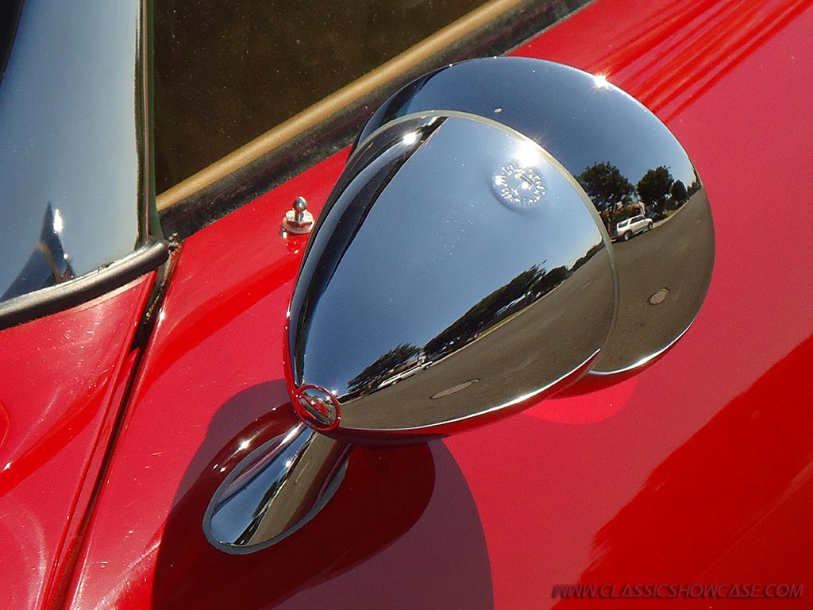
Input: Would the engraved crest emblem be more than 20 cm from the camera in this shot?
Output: Yep
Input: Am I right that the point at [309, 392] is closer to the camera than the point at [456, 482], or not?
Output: Yep
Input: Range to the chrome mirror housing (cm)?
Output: Around 42.0 cm
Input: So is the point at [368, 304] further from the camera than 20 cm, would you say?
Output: Yep
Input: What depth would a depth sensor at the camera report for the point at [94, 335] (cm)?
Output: Around 54.9 cm
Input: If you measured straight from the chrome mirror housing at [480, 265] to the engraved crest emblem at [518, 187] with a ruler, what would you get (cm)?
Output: Around 2.7 cm
